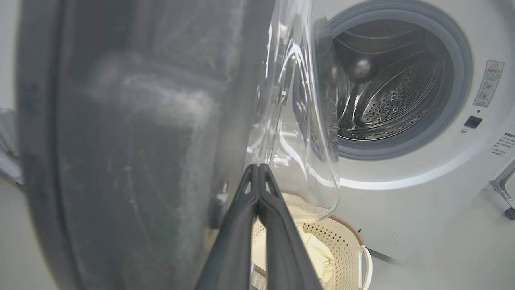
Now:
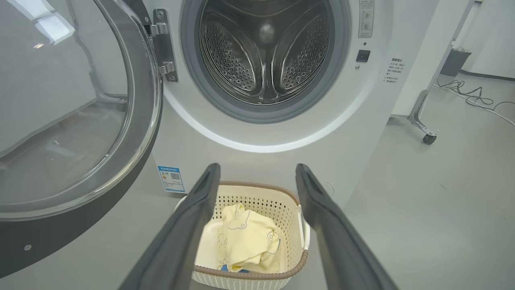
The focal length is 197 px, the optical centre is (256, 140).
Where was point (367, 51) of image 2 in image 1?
[479, 119]
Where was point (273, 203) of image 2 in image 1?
[333, 234]
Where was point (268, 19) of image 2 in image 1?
[368, 56]
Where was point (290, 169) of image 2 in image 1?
[358, 207]
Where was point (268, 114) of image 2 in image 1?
[354, 151]
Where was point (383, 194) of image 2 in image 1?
[446, 260]
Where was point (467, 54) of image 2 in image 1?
out of view
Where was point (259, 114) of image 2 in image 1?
[344, 148]
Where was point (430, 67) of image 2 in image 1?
out of view
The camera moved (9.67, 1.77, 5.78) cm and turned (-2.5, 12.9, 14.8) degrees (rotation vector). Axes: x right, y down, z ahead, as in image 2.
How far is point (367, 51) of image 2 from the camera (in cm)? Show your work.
Same point in image 1: (479, 119)
Lens distortion: too large to triangulate
Depth ~ 37.6 cm
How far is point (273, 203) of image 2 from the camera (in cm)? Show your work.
Same point in image 1: (333, 234)
Lens distortion: small
With the camera's turn undone = (333, 234) rotated by (2.5, -12.9, -14.8) degrees = (303, 202)
Parallax in x = 303 - 273 = 30 px
Pixels from centre = 303 - 256 = 47 px
Depth = (focal length * move right - pixels from centre * move ahead) / parallax = (197 * 9.67 - 47 * 5.78) / 30 = (1904.99 - 271.66) / 30 = 1633.33 / 30 = 54.4 cm
